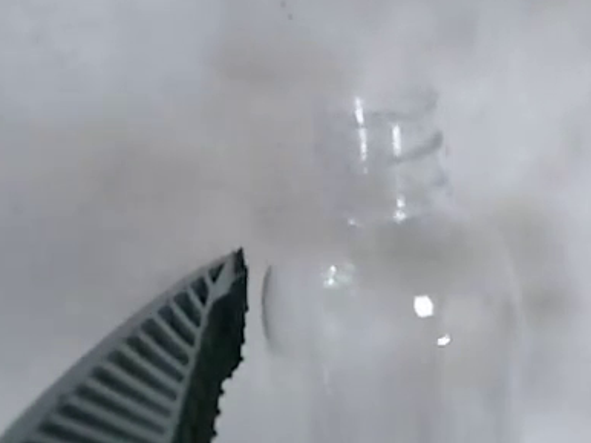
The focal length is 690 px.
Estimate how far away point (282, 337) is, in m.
0.142
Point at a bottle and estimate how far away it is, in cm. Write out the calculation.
Location: (392, 327)
Edges: (262, 311), (516, 311)
Span in pixels = 516 − 262 = 254 px
Physical span ≈ 5.1 cm
Distance = focal length × physical span / span in pixels = 690 × 5.1 / 254 = 13.9 cm
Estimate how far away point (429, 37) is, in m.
0.124
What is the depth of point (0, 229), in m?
0.141
